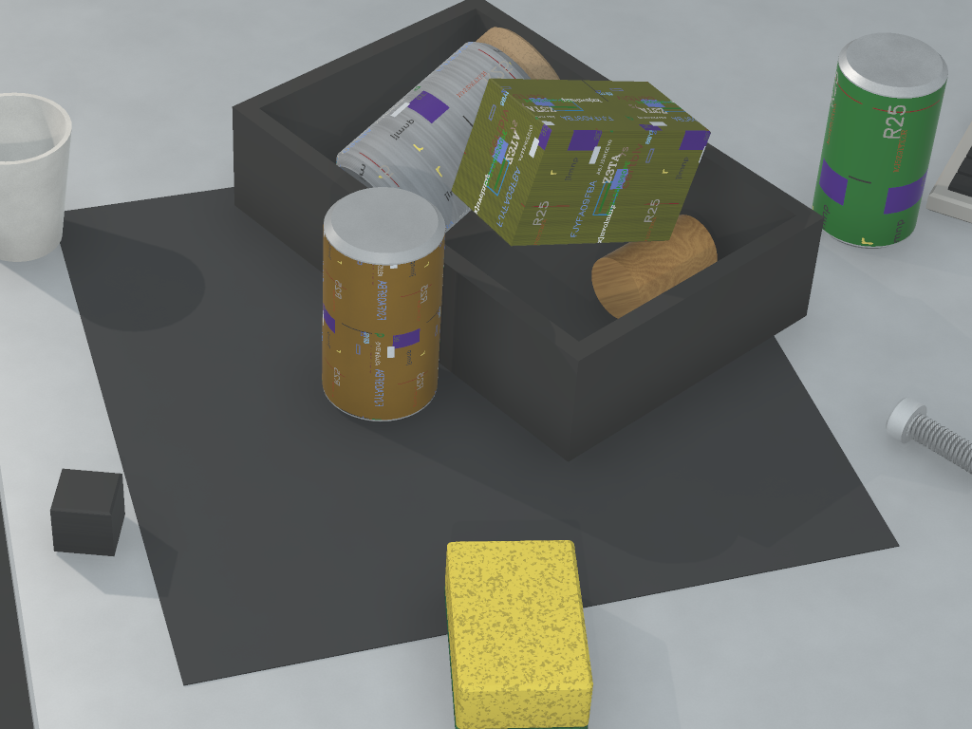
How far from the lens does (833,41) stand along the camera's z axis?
1.68 m

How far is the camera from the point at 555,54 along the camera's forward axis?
4.963ft

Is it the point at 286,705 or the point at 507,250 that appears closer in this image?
the point at 286,705

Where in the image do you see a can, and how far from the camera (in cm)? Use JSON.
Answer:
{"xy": [879, 139], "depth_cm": 144.4}

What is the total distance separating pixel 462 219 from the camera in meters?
1.50

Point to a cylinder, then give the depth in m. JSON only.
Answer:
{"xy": [652, 267], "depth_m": 1.414}

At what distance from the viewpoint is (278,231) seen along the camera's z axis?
1475mm

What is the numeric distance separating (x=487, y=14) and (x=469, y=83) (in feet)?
0.46

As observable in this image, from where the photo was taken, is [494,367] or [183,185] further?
[183,185]

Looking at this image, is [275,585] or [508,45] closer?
[275,585]

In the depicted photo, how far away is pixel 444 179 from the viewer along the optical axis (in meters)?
1.40

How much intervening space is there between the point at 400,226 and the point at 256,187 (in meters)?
0.20

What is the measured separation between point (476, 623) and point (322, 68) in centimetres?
43.6

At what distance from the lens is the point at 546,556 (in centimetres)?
123.5

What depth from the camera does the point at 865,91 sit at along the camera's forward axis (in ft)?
4.69

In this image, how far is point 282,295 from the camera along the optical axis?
1.44 m

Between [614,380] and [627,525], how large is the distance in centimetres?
8.2

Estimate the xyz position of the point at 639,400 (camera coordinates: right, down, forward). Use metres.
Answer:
(0.087, 0.020, 1.363)

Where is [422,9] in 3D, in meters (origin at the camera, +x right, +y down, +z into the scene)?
(-0.044, -0.247, 1.681)
